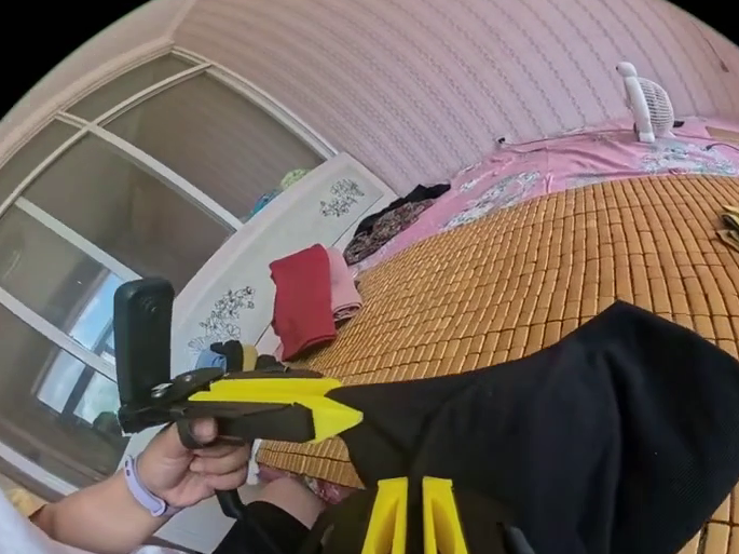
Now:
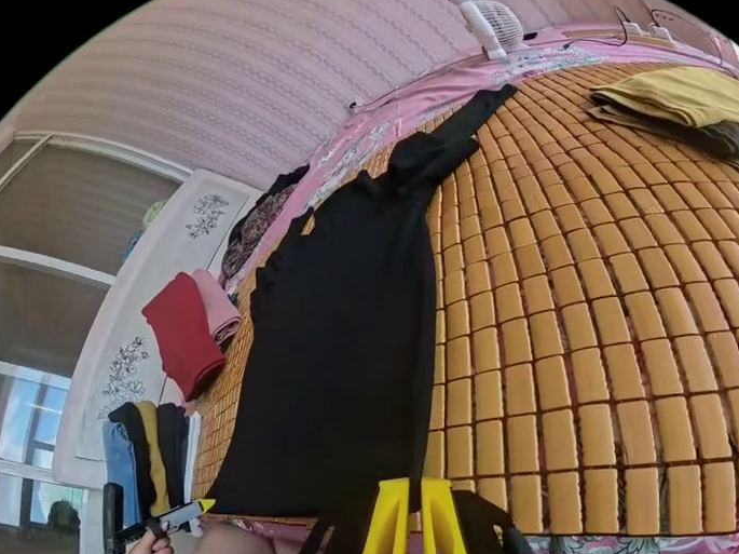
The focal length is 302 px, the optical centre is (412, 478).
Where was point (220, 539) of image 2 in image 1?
[288, 491]
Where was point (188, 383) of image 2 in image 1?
[294, 346]
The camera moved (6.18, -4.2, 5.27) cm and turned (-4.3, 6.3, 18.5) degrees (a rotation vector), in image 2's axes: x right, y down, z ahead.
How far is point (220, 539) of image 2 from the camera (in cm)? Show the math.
Match in image 1: (288, 491)
Lens distortion: too large to triangulate
Depth by eye ≈ 46.2 cm
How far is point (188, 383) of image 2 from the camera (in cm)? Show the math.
Match in image 1: (294, 346)
Lens distortion: too large to triangulate
Depth by eye ≈ 62.7 cm
